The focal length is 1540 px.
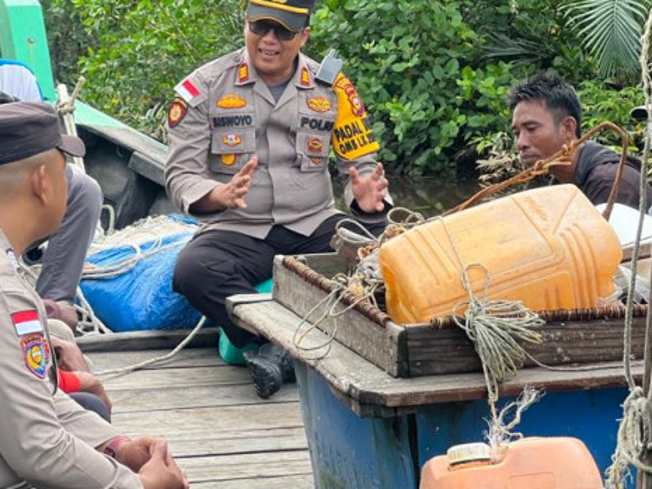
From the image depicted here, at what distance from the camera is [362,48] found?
31.6ft

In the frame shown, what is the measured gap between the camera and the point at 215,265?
5.92 meters

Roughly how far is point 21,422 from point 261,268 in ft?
9.05

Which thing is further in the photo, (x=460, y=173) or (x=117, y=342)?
(x=460, y=173)

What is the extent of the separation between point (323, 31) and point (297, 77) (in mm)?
3279

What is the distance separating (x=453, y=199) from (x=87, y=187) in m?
4.33

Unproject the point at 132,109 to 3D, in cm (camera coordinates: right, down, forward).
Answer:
(-142, -99, 1125)

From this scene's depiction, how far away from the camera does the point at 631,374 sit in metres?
3.10

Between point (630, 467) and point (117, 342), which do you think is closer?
point (630, 467)

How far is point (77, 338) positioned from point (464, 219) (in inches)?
127

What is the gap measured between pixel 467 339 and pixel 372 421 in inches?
17.5

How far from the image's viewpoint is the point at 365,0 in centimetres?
932

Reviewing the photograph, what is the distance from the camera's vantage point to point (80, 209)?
6.28 metres

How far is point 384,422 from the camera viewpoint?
362 cm

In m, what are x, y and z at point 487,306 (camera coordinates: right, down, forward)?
(0.35, 0.13, 3.38)

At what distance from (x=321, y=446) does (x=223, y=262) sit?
1.87m

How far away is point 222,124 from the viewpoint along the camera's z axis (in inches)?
238

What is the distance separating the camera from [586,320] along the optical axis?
345 cm

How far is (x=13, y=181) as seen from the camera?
3.48 m

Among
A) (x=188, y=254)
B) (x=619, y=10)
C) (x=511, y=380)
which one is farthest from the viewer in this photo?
(x=619, y=10)

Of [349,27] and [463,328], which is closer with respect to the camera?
[463,328]

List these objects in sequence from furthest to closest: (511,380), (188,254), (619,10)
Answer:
(619,10), (188,254), (511,380)

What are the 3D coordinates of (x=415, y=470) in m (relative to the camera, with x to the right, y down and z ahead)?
(0.20, 0.51, 3.49)
